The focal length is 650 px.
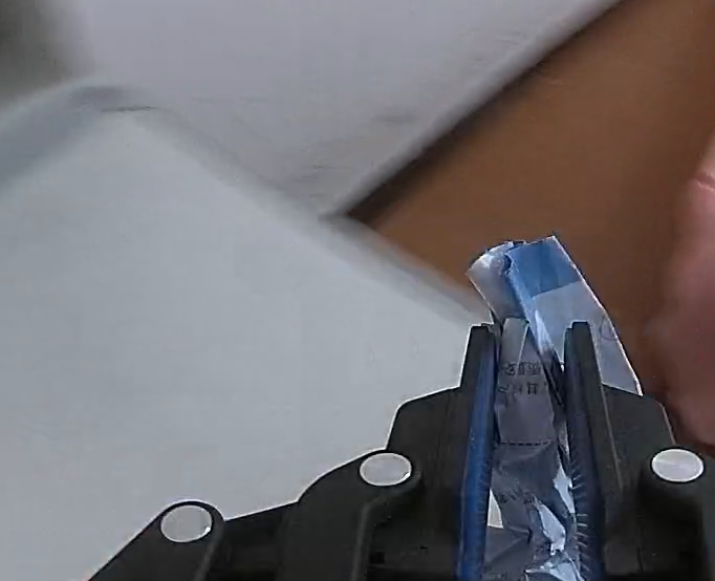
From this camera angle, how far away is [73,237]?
12.78 inches

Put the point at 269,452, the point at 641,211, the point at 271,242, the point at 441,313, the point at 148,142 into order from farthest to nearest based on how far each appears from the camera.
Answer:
the point at 641,211, the point at 148,142, the point at 271,242, the point at 441,313, the point at 269,452

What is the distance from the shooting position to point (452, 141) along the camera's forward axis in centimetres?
132.9

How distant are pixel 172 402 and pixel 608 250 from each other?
3.316 ft

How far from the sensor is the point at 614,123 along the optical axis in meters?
1.337

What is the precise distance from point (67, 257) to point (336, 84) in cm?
68.8

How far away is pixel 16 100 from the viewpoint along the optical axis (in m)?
0.416

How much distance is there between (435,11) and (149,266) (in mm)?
865

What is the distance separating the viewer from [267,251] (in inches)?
12.17

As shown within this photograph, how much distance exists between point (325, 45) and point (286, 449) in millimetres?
739

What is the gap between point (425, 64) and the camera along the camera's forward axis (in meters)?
1.065

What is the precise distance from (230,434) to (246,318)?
56 millimetres

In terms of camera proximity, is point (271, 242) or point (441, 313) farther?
point (271, 242)

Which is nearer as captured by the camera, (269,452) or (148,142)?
(269,452)

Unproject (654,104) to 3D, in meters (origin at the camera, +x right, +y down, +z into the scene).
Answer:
(0.702, -0.440, 1.372)

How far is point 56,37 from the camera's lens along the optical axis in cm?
41.0

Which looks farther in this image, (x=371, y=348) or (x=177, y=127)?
(x=177, y=127)

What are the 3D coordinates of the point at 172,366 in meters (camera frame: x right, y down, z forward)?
(-0.081, 0.034, 0.272)

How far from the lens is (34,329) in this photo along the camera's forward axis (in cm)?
28.9

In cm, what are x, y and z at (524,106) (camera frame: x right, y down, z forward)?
(37.6, -42.0, 139.1)

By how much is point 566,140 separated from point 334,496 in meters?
1.354

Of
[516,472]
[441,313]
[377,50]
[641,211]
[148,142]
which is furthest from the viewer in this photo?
[641,211]

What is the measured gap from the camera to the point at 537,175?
4.082 ft
